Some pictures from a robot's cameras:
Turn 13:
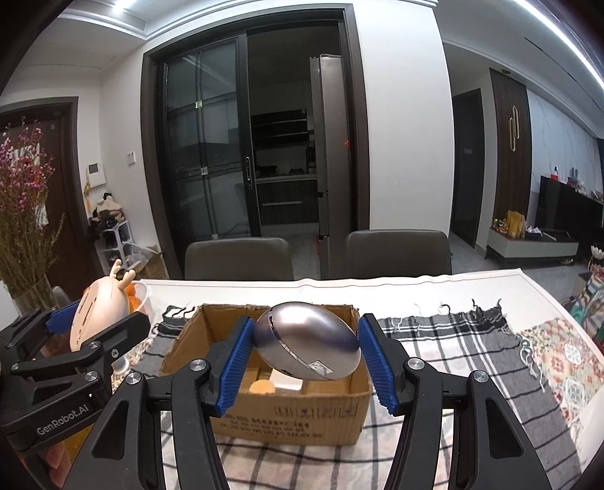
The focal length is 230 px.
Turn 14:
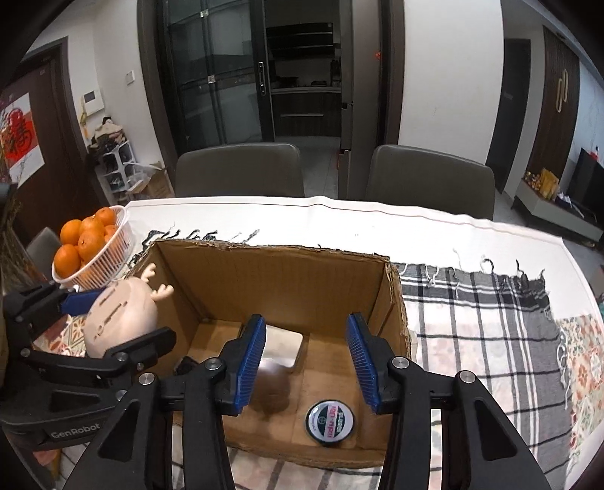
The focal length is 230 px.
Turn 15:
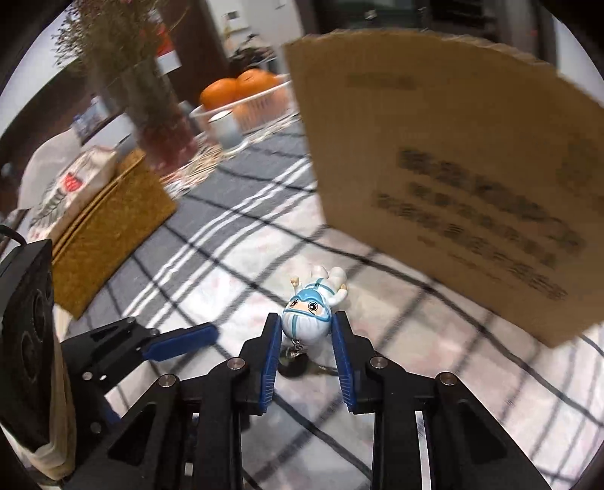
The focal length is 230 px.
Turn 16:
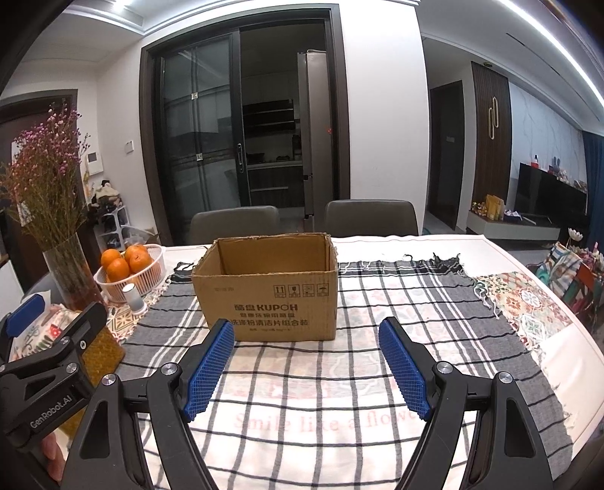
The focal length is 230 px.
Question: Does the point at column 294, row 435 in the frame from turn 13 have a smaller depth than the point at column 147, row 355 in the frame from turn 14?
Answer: no

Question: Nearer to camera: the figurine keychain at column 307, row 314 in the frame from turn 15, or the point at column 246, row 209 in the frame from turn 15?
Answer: figurine keychain at column 307, row 314 in the frame from turn 15

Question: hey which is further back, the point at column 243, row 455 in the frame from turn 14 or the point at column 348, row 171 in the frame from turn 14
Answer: point at column 348, row 171 in the frame from turn 14

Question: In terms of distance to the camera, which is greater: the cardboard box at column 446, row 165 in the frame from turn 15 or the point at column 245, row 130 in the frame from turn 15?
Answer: point at column 245, row 130 in the frame from turn 15

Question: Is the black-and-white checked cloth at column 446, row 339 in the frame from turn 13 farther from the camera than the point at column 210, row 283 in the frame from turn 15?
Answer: yes

